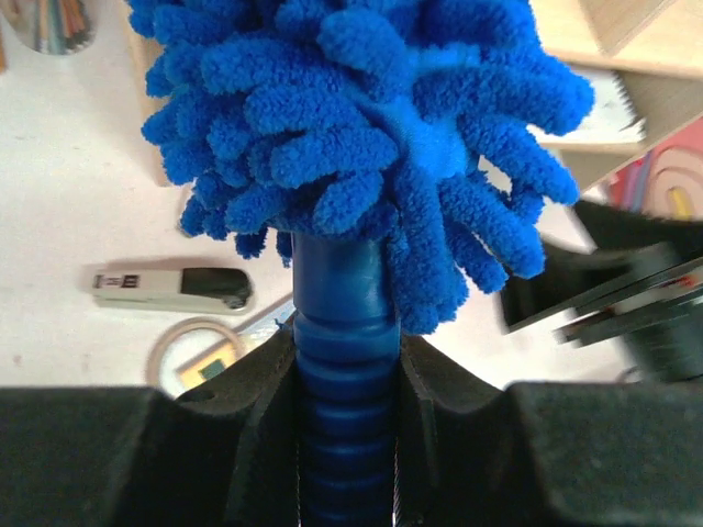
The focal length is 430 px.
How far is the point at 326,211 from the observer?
7.5cm

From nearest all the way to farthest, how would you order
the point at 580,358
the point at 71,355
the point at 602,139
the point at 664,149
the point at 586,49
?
1. the point at 586,49
2. the point at 71,355
3. the point at 602,139
4. the point at 580,358
5. the point at 664,149

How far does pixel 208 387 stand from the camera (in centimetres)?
8.2

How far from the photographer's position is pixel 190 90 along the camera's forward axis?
0.263 feet

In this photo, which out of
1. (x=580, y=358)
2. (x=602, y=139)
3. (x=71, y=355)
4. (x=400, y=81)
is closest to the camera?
(x=400, y=81)

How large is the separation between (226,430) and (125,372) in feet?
1.384

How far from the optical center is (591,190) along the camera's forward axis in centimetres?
66.2

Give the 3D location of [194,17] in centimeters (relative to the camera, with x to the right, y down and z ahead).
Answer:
(-2.9, -4.5, 7.8)

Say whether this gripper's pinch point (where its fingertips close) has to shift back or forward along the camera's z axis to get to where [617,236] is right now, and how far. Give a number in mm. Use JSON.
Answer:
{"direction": "forward", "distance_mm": 162}

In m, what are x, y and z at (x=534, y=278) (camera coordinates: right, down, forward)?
(0.107, 0.009, 0.253)

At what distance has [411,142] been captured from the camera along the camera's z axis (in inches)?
3.06

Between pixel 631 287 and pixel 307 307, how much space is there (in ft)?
0.560

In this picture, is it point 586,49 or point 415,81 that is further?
point 586,49

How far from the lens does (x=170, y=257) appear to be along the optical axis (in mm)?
456

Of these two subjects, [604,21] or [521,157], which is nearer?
[521,157]

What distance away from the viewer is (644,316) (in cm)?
22.1

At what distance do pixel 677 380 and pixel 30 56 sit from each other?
2.204 ft

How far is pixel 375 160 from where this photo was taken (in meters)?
0.077

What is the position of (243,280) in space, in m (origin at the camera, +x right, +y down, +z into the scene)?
(-0.104, 0.017, 0.412)

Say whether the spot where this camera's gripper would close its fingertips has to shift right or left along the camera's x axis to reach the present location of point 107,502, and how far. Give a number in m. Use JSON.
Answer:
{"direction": "left", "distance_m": 0.016}

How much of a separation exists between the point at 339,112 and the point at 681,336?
0.236m

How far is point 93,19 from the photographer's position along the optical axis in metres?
0.530

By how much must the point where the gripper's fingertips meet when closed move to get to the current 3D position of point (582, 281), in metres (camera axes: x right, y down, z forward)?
(0.120, -0.008, 0.070)

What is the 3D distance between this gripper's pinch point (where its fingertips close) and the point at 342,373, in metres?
0.058

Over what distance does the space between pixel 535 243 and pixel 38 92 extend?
58.4 cm

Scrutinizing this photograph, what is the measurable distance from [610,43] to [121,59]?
52.8cm

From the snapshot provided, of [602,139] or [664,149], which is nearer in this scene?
[602,139]
